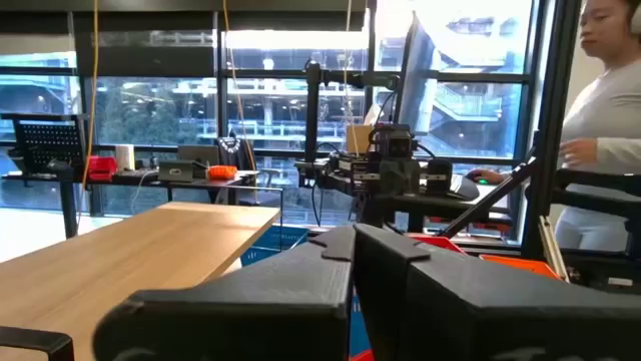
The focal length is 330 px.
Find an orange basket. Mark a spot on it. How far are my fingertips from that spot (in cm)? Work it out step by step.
Where the fingertips would meet: pixel (353, 241), depth ≈ 11.0 cm
Orange basket: pixel (221, 171), depth ≈ 241.8 cm
Forward = object depth - fingertip depth = 241.8 - 11.0 = 230.8 cm
Right of the fingertips ≈ -76.7 cm
Down from the fingertips ≈ -11.0 cm
Distance = sqrt(forward^2 + right^2 + down^2) = sqrt(230.8^2 + (-76.7)^2 + (-11.0)^2) = 243.5 cm
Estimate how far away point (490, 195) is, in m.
0.750
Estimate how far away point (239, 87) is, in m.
3.027
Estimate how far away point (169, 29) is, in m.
2.916
